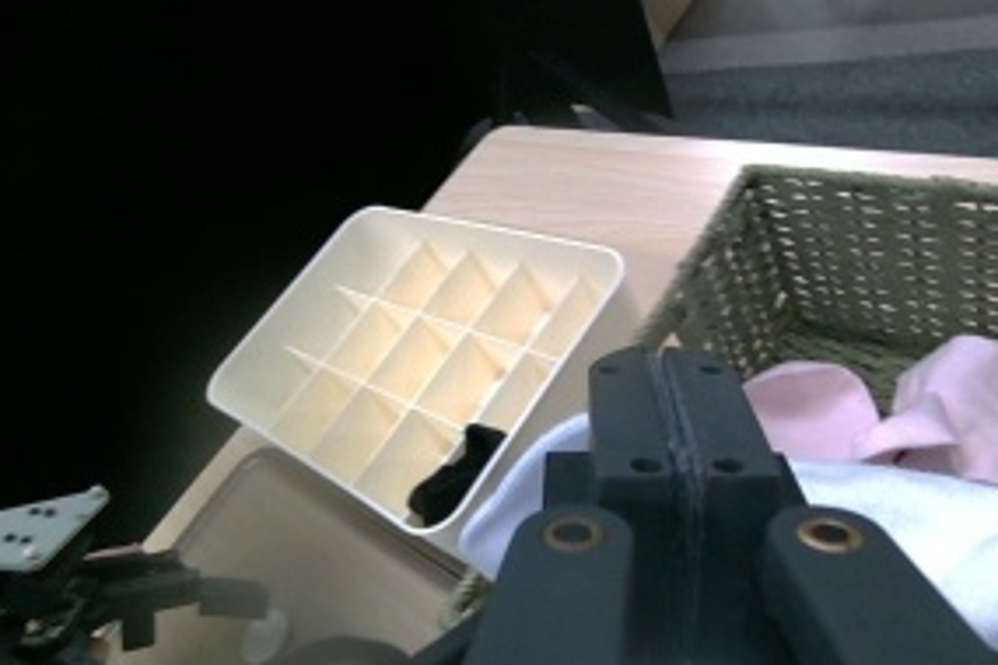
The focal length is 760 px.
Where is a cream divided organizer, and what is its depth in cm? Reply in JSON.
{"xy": [442, 323], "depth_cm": 52.5}
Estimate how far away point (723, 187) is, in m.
0.559
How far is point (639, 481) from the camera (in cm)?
8.2
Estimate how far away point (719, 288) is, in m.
0.380
